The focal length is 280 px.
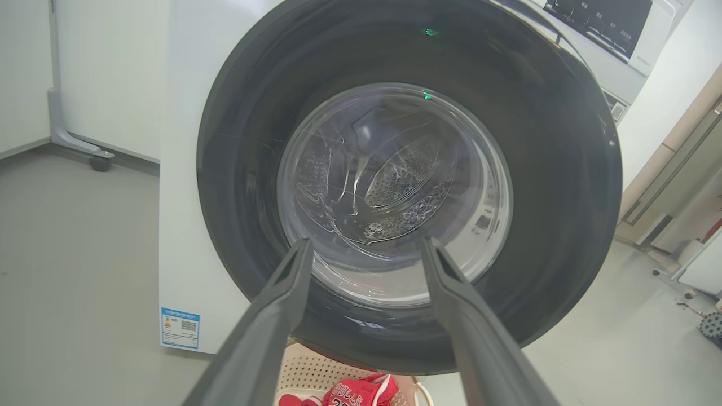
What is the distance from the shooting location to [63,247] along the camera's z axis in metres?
0.60

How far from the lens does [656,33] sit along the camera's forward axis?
0.27 m

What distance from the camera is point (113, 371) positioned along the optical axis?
45.0 cm

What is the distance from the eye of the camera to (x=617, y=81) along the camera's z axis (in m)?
0.29

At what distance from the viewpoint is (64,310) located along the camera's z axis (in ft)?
1.63

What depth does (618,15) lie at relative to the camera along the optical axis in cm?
26.0

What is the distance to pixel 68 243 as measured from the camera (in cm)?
61.9

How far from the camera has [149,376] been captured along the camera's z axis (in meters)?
0.47

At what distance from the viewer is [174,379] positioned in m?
0.48
